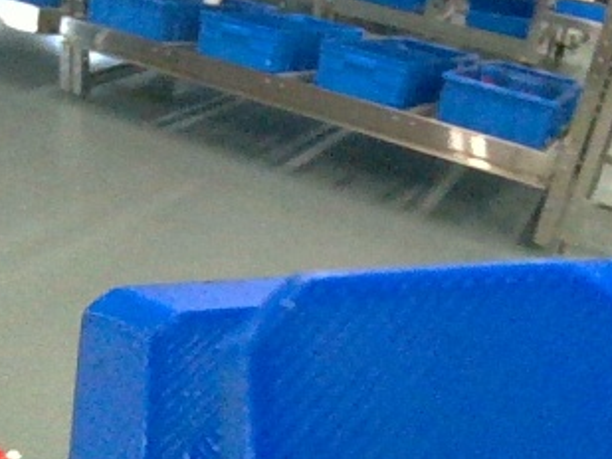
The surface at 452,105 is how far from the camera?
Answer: About 252.9 cm.
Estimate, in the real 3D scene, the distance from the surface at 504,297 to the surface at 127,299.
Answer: About 3.4 cm.
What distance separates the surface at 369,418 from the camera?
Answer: About 6.0 cm.
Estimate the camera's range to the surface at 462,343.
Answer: About 6.3 cm.
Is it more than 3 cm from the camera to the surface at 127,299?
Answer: Yes.
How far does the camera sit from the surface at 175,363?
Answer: About 6.7 cm.
